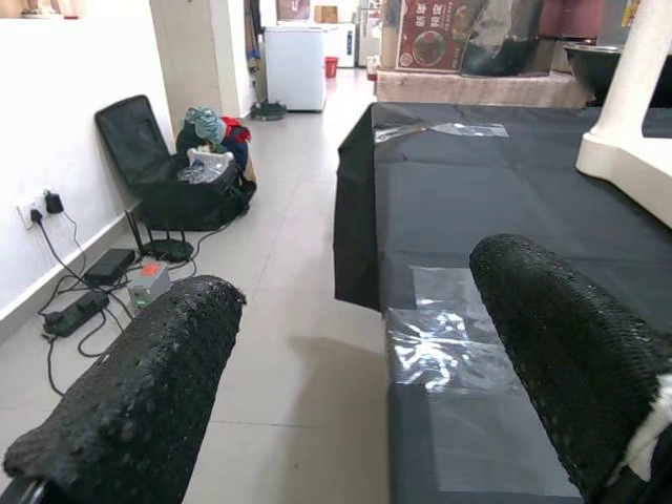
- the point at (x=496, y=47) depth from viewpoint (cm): 119.3
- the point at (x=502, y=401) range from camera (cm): 20.1
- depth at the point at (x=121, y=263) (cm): 159.2
